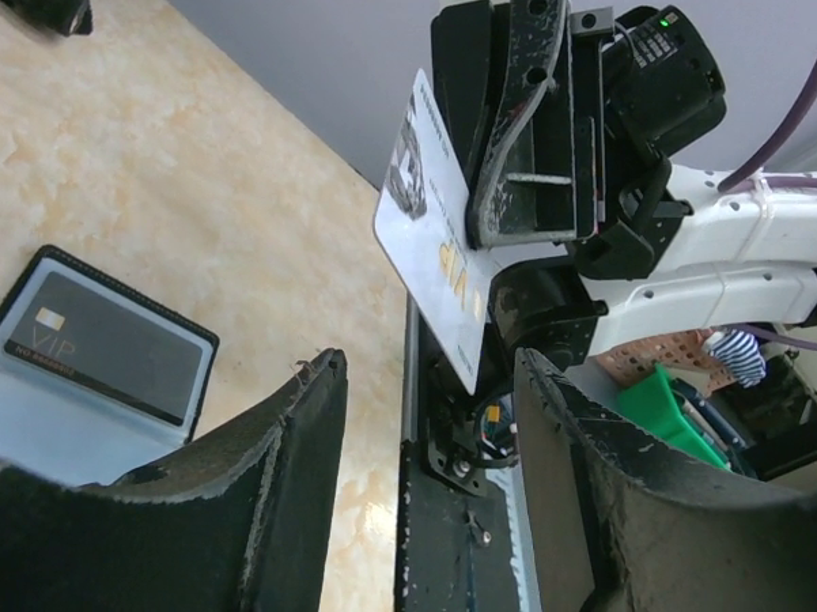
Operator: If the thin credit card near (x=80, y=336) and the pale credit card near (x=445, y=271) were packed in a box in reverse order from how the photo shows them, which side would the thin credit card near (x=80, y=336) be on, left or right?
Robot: right
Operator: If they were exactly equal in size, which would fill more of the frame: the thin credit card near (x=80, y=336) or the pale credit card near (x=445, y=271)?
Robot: the pale credit card
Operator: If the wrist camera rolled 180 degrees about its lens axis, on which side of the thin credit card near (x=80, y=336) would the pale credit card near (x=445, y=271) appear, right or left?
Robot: left
